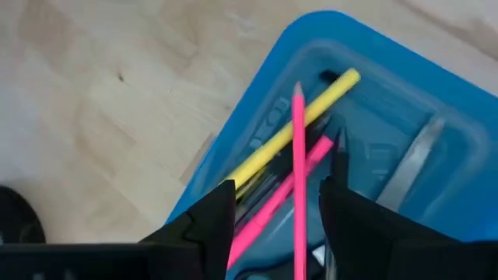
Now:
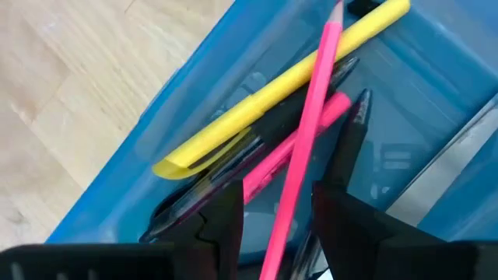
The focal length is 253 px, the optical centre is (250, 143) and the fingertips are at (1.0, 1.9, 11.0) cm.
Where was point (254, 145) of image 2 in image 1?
[270, 178]
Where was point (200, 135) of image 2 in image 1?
[235, 173]
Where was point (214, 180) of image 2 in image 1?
[246, 204]
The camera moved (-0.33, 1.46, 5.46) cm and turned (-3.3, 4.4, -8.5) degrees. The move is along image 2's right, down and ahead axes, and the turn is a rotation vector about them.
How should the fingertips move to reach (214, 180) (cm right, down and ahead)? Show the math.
In image 1: (246, 204)
Lens distortion: small
Without the rotation = (246, 204) rotated by (3.3, -4.4, 8.5) degrees = (219, 186)
Disparity in y = 186 - 180 = 6 px, too small to triangulate
Depth by eye: about 12.0 cm
Right of the camera = (x - centre x) * depth / focal length = (214 - 250) * 12.0 / 253 = -1.7 cm
Down from the camera = (y - centre y) * depth / focal length = (180 - 143) * 12.0 / 253 = 1.8 cm
Offset = (right, down, depth) - fingertips = (-1.7, 1.8, 12.0) - (1.0, 1.9, 11.0) = (-2.7, -0.1, 1.0) cm
Is that point where the fingertips would close? maybe
